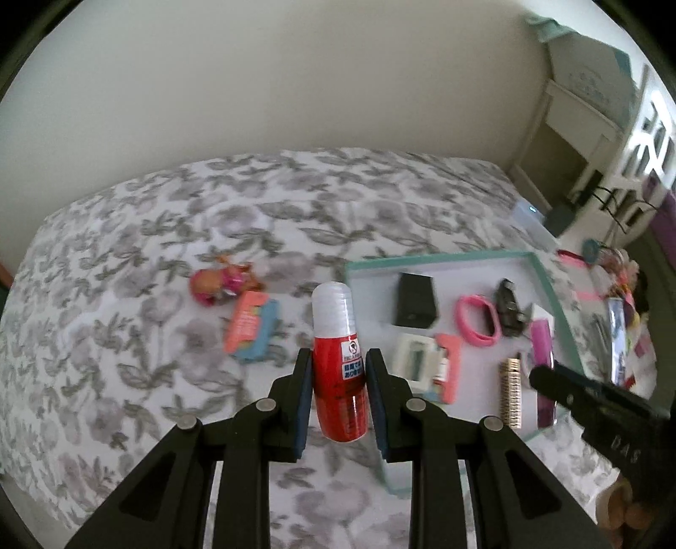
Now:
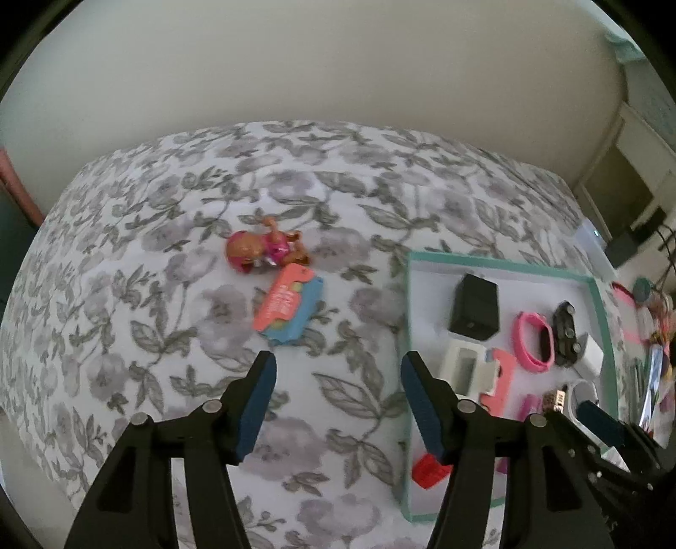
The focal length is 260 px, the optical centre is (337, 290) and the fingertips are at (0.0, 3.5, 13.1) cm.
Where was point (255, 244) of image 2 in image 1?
[215, 279]
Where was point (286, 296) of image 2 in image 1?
[248, 320]
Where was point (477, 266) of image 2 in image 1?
[413, 264]
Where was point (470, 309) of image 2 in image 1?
[409, 303]
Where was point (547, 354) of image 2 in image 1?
[493, 329]
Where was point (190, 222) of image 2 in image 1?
[154, 267]
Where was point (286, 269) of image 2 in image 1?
[244, 297]
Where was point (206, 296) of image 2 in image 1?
[180, 331]
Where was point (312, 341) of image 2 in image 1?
[276, 354]
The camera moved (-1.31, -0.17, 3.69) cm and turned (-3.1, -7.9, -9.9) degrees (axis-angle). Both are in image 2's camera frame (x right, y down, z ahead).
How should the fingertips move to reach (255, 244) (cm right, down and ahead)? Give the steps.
Match in image 1: (215, 279)
Lens distortion: small
With the camera's turn undone = (215, 279) rotated by (3.1, 7.9, 9.9) degrees = (260, 249)
Parallax in x = 260 - 255 = 5 px, too small to triangulate
Depth by eye: about 22.8 cm
Right of the camera: about -7.5 cm
Down from the camera: about -4.2 cm
Offset = (right, down, depth) - fingertips = (-7.5, -4.2, 22.8) - (0.0, 3.5, 13.1) = (-7.5, -7.7, 9.7) cm
Would the fingertips close on that exact spot? no
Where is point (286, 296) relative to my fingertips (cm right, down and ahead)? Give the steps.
Match in image 1: (248, 320)
Lens distortion: small
With the camera's turn undone = (248, 320) rotated by (3.1, 7.9, 9.9) degrees = (284, 293)
Parallax in y = 293 - 296 = -3 px, too small to triangulate
Depth by eye: about 21.6 cm
Right of the camera = (x - centre x) * depth / focal length = (286 - 337) * 21.6 / 260 = -4.2 cm
Down from the camera = (y - centre y) * depth / focal length = (296 - 290) * 21.6 / 260 = 0.5 cm
Offset = (right, down, depth) - fingertips = (-4.2, 0.5, 21.6) - (0.0, 3.5, 13.1) = (-4.2, -3.0, 8.5) cm
Would the fingertips close on that exact spot? no
